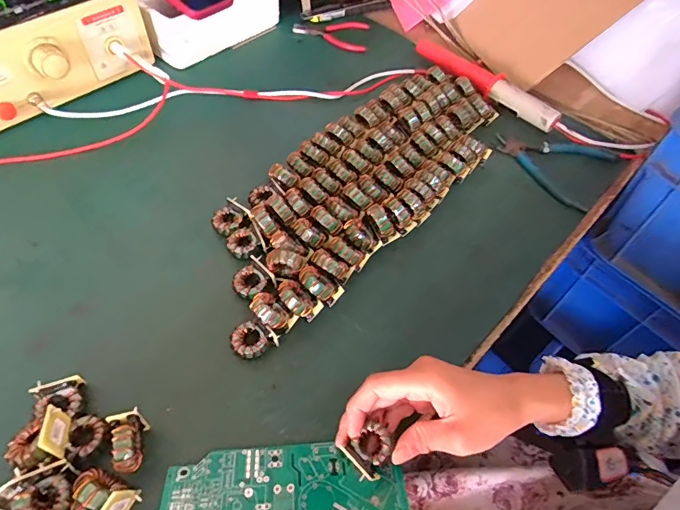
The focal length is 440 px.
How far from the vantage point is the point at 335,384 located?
0.391m

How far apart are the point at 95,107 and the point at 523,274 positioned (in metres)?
0.557

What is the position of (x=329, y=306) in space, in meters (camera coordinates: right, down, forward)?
(-0.010, 0.050, 0.429)

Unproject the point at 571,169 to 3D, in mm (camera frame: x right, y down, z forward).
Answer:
(294, -108, 559)

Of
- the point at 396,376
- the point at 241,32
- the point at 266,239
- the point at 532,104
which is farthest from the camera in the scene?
the point at 241,32

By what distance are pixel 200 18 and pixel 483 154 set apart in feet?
1.396

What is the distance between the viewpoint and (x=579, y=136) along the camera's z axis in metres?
0.587

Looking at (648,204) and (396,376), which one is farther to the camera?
(648,204)

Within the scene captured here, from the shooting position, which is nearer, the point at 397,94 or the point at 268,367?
the point at 268,367

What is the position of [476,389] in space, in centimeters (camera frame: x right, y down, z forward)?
(10.1, 10.0, 32.6)

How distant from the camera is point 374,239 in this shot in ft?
1.514

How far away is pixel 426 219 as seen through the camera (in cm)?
49.9

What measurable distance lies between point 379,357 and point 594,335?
16.18 inches

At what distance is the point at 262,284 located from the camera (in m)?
0.422

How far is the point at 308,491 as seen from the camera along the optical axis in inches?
12.89

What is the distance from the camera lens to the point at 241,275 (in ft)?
1.403

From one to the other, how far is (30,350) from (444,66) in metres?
0.639

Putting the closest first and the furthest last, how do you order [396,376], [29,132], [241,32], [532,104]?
[396,376]
[29,132]
[532,104]
[241,32]

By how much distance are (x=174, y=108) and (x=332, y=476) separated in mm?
468

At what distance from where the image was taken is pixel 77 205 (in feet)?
1.563

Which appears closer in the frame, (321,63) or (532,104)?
(532,104)

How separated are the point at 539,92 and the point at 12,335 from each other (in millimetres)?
716

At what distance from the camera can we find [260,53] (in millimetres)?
687
